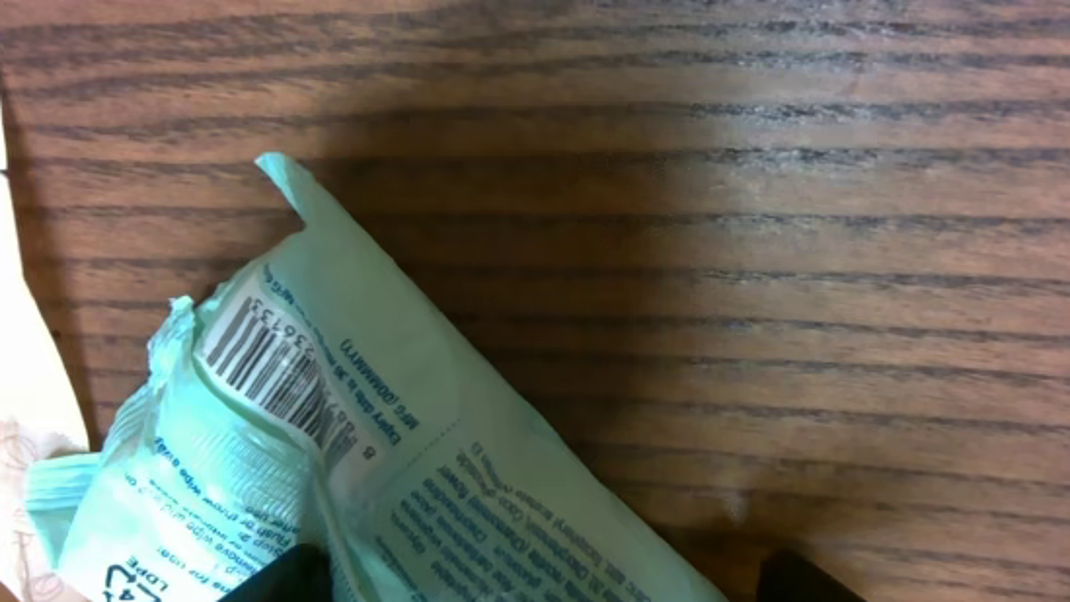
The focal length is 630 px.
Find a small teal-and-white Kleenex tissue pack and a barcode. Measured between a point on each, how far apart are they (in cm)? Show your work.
Small teal-and-white Kleenex tissue pack: pixel (324, 425), depth ≈ 7.9 cm
Barcode: pixel (260, 359), depth ≈ 7.9 cm
Offset in the image plane ≈ 1.2 cm
Depth offset = 7.9 − 7.9 = 0.0 cm
Distance = √(offset in the image plane² + depth offset²) = √(1.2² + 0.0²) = 1.2 cm
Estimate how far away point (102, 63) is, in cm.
9.5
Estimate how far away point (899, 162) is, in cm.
8.9
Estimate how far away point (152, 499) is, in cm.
8.8
